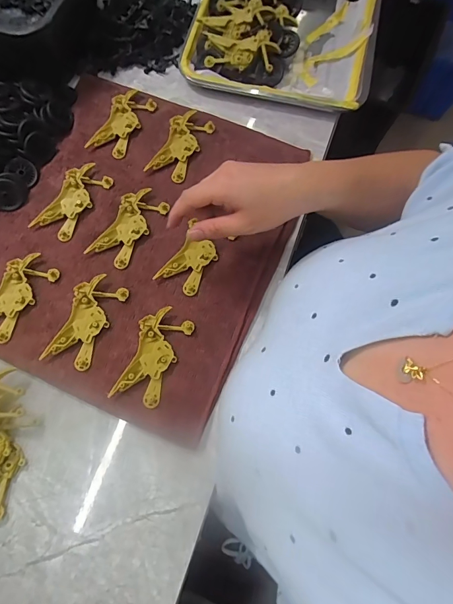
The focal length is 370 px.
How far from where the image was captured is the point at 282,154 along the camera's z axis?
49.0 cm

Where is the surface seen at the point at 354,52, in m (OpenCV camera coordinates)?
(0.185, -0.368, 0.536)

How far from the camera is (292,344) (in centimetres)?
30.6

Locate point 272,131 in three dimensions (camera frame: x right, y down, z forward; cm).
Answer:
(6.0, -23.5, 49.5)

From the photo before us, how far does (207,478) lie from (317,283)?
0.220 m

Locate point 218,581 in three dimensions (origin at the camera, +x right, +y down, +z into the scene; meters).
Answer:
(-0.014, 0.365, 0.512)

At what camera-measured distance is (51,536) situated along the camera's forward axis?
34.8cm

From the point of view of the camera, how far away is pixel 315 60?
0.523m

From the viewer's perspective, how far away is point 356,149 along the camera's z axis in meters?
1.124

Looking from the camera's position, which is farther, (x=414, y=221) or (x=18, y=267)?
(x=18, y=267)

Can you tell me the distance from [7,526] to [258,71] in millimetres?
618

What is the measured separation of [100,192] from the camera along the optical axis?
44.0cm

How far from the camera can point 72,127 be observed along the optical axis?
46.8 cm

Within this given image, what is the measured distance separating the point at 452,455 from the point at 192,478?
9.98 inches

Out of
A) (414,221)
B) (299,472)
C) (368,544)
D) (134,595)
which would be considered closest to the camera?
(368,544)

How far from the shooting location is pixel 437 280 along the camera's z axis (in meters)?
0.240

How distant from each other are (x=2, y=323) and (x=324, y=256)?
34.1cm

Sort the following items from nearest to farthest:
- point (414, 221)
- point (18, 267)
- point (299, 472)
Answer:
point (299, 472)
point (414, 221)
point (18, 267)

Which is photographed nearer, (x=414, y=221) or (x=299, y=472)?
(x=299, y=472)

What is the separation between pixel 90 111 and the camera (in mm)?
472

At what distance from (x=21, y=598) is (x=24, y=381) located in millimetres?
190

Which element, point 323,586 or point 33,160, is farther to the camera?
point 33,160

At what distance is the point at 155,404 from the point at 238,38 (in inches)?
19.73
